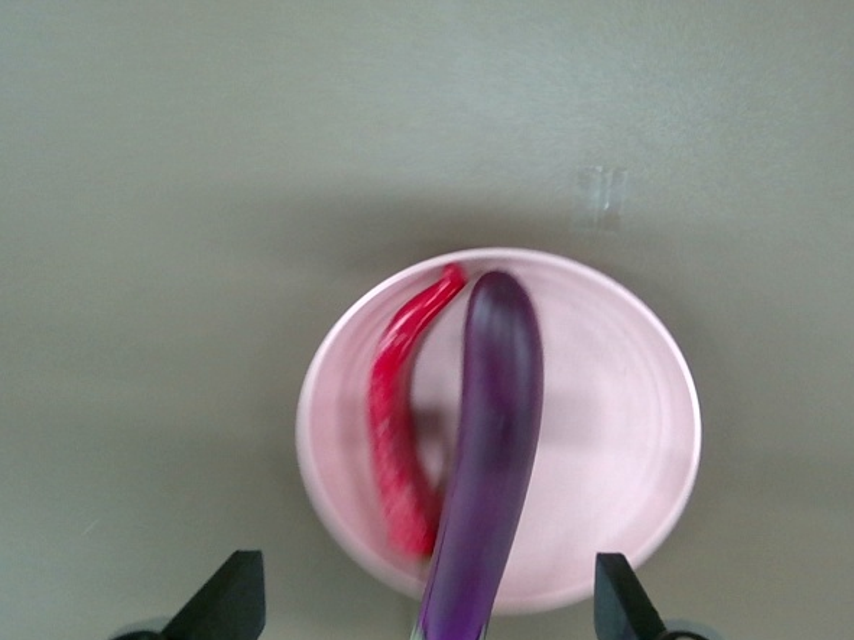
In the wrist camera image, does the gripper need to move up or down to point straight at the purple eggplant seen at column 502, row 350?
Up
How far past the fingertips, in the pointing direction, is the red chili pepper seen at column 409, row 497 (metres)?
0.130 m
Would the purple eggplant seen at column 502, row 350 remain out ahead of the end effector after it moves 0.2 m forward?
No
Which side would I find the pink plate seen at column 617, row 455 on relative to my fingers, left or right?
Right
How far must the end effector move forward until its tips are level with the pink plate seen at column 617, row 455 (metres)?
0.134 m
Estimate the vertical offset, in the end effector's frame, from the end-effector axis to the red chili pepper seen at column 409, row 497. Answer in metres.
0.026 m down
